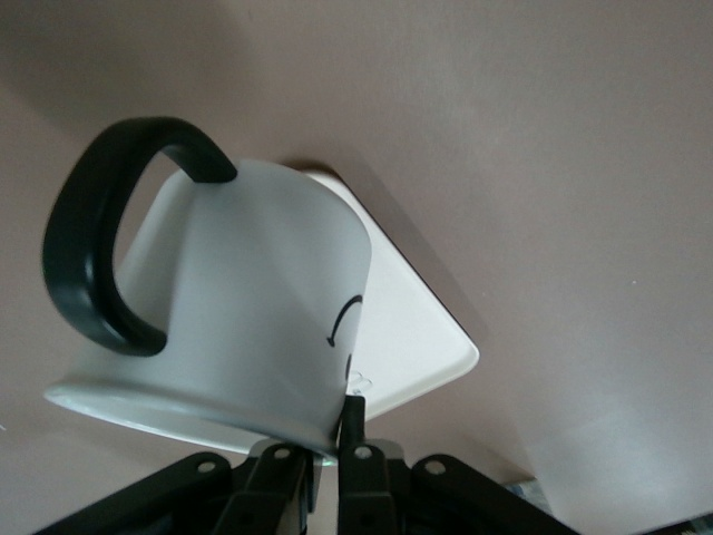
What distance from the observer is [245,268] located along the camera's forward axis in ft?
0.43

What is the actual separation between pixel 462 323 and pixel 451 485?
0.35 meters

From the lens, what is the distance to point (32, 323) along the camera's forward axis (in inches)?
14.14

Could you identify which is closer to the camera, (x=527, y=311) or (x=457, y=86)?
(x=457, y=86)

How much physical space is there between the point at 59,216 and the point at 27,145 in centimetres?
23.9

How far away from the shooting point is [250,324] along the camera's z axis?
12.8 centimetres

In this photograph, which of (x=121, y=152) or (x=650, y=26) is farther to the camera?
(x=650, y=26)

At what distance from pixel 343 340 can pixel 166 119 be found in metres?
0.09

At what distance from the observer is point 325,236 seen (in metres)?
0.15

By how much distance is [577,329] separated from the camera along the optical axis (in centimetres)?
47.6

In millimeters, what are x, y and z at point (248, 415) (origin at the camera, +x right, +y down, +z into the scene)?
(-30, 39, 117)

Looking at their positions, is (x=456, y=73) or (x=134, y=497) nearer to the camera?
(x=134, y=497)

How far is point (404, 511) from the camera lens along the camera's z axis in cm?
10.8

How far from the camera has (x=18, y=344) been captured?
372 millimetres

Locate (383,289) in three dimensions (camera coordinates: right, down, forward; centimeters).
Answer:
(2.1, 1.5, 38.7)

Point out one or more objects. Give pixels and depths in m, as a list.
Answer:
- tray (412, 334): 0.438 m
- cup (234, 301): 0.128 m

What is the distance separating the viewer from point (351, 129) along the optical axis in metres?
0.29

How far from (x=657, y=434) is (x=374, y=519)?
0.82 meters
